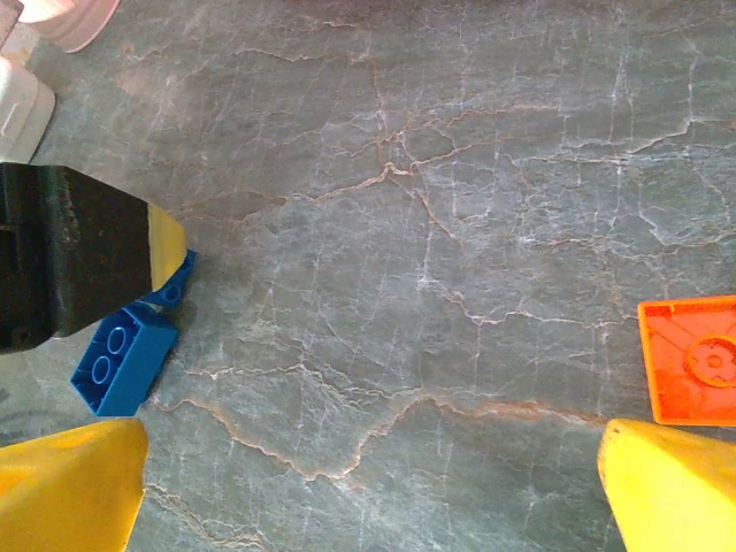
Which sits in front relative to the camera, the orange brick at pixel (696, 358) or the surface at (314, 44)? Of the orange brick at pixel (696, 358) and the surface at (314, 44), the lower depth value goes to the orange brick at pixel (696, 358).
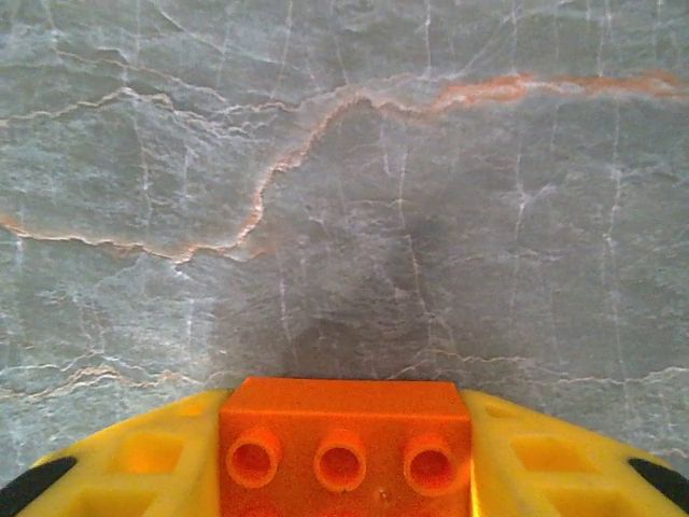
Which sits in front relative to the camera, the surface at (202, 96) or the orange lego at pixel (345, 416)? Of the surface at (202, 96) and the orange lego at pixel (345, 416), the lower depth value goes to the orange lego at pixel (345, 416).
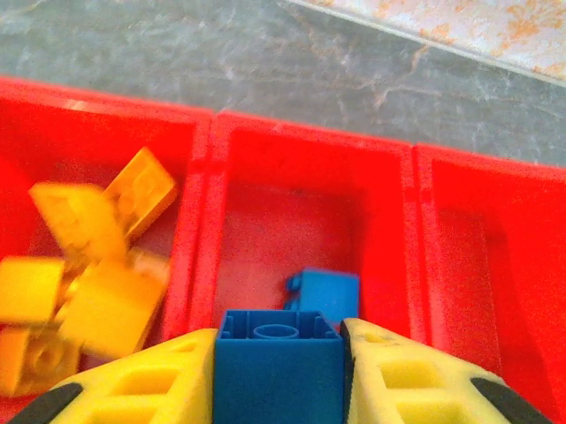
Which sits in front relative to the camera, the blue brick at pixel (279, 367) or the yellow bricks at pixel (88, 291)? Of the blue brick at pixel (279, 367) and the yellow bricks at pixel (88, 291), the lower depth value goes to the blue brick.
